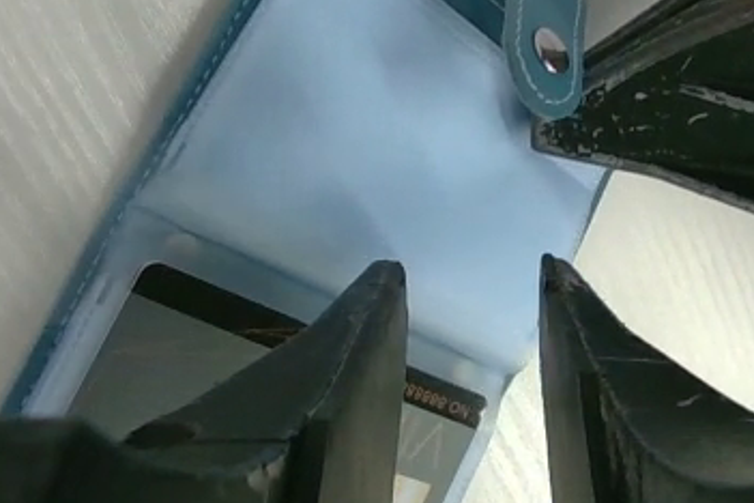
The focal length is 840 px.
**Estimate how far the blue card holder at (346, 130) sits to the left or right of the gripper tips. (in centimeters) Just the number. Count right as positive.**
-2.4

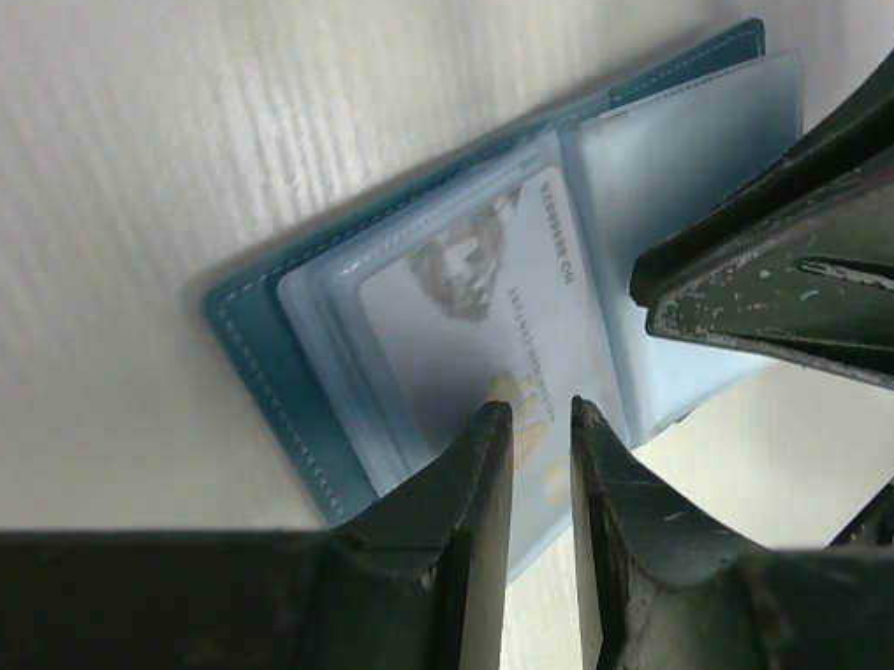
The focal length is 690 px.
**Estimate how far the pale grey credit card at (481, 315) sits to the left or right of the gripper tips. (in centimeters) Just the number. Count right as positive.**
-1.2

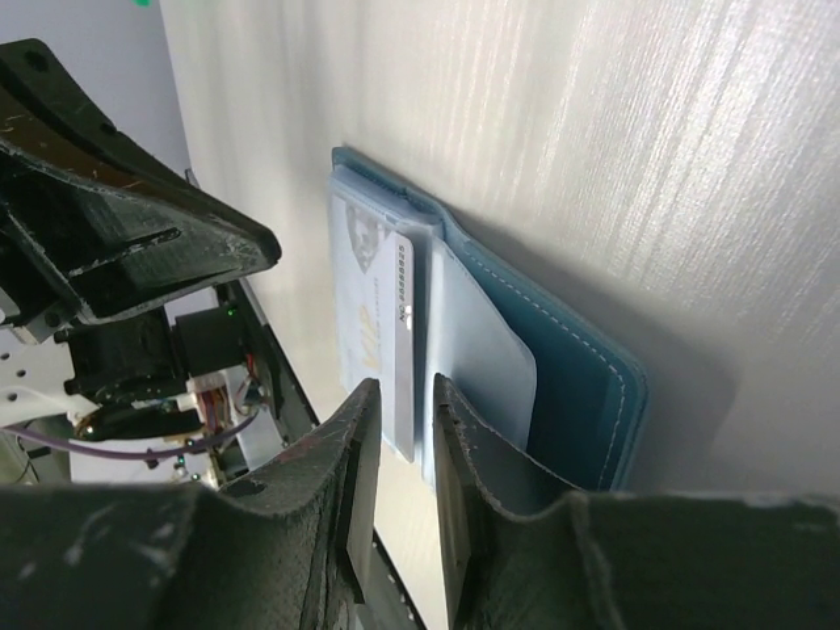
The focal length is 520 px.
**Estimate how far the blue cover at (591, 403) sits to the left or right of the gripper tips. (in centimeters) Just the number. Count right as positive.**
+3.9

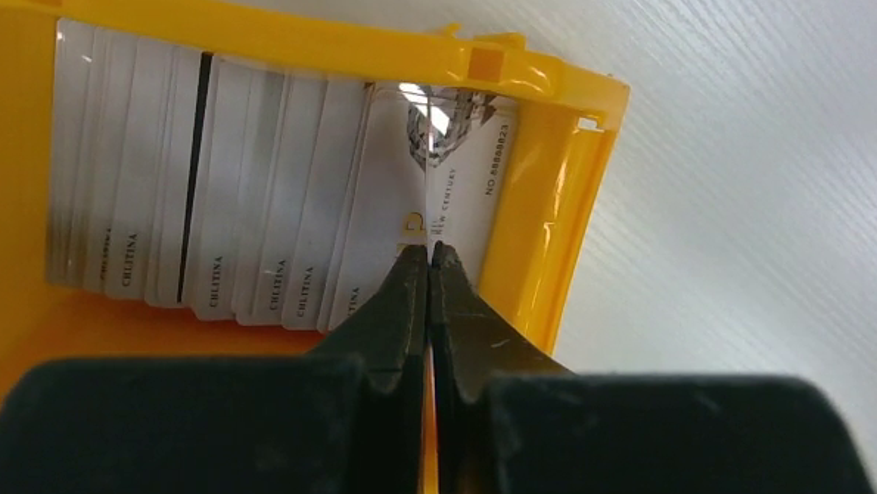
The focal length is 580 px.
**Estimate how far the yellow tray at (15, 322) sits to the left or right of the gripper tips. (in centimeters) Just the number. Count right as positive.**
-12.0

